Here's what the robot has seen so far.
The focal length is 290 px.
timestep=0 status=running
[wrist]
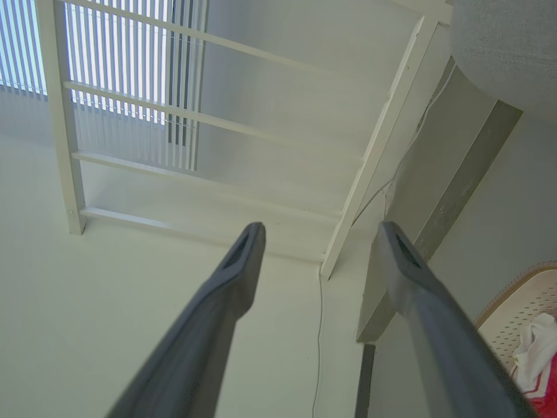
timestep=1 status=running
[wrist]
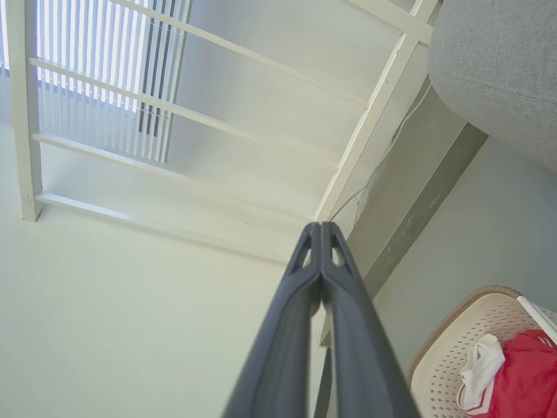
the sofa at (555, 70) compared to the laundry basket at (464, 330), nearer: sofa
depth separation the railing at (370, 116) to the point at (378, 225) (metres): 0.127
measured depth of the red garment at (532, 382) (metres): 0.310
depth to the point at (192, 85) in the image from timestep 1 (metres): 0.924
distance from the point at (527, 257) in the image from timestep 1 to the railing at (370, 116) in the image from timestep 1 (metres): 0.469
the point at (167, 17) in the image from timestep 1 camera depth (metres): 0.653
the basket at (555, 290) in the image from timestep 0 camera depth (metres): 0.323
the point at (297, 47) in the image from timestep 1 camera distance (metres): 0.857
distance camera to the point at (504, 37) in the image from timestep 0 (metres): 0.236
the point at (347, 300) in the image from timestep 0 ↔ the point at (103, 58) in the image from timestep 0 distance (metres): 1.041
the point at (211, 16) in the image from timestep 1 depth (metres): 0.815
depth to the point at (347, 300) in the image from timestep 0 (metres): 1.011
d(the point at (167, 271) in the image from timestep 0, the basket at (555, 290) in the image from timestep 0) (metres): 0.979
